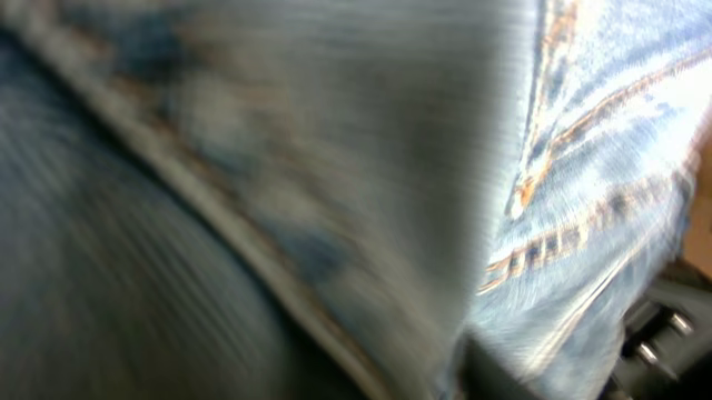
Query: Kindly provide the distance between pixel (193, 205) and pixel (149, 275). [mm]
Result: ~18 mm
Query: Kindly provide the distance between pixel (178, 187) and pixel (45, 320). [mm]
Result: ~35 mm
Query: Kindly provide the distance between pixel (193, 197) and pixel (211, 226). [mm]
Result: ~8 mm
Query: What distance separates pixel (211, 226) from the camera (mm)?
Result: ~88 mm
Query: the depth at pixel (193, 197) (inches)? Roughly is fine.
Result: ~3 in
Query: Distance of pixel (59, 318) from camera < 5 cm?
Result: no
